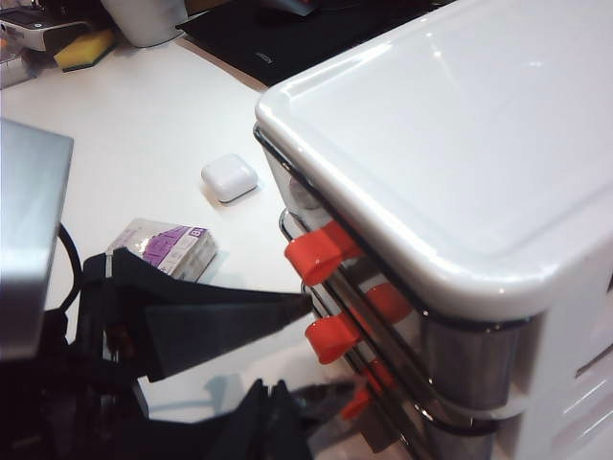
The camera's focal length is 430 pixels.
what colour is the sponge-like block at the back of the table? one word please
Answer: yellow
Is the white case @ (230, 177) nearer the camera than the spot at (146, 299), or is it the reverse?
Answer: the spot at (146, 299)
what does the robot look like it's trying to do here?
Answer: it seems to be reaching for a tab to pull open a small drawer.
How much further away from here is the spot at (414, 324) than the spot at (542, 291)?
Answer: 0.03 metres
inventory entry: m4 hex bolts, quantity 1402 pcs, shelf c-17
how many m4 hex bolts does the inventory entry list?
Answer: the entry lists 1402 pcs of m4 hex bolts.
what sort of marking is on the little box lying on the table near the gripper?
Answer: purple and white printing
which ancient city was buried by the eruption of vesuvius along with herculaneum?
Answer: pompeii
